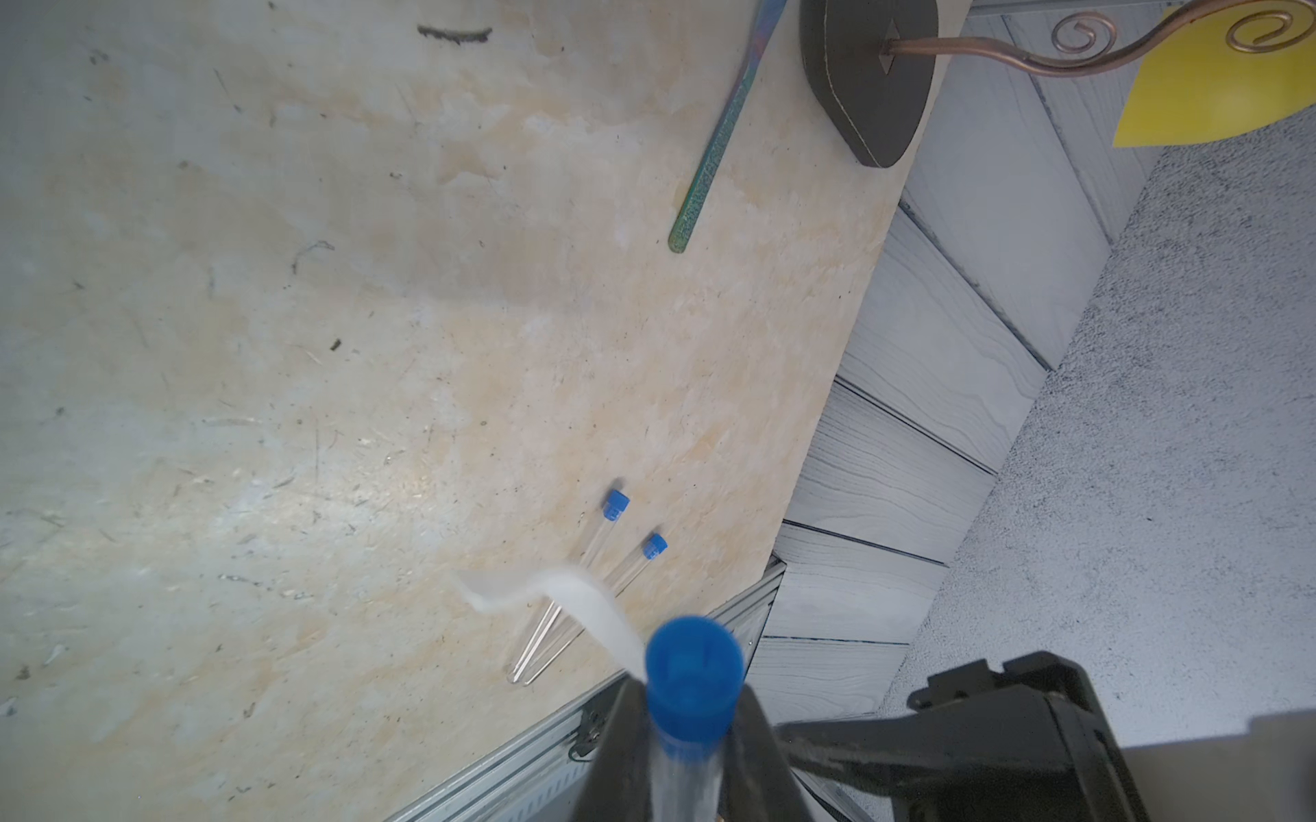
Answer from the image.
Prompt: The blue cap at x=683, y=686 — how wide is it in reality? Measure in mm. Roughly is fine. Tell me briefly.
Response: Width-wise, the blue cap at x=683, y=686 comes in at 15 millimeters.

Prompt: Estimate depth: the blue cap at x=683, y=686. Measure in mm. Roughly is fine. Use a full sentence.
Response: From the viewpoint of this photo, the blue cap at x=683, y=686 is 70 millimeters away.

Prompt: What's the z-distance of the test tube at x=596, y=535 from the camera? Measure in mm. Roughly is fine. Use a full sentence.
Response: The camera's distance to the test tube at x=596, y=535 comes out to 370 millimeters.

